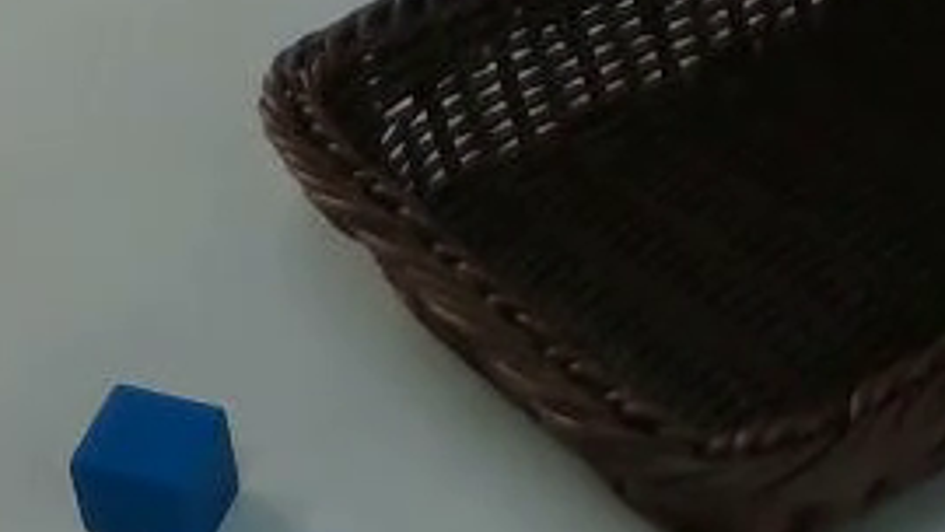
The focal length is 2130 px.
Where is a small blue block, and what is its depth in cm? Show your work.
Location: (155, 470)
Opposite edges: (73, 452), (236, 492)
Size in the image = sqrt((236 - 73)**2 + (492 - 452)**2) = 168 px
True size ~ 4.1 cm
Distance from the camera = focal length * true size / size in the image = 2130 * 4.1 / 168 = 52.0 cm
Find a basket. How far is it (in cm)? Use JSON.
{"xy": [677, 152], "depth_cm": 58.8}
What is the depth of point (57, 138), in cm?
62.3
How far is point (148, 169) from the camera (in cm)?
61.2
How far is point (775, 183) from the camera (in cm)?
57.8
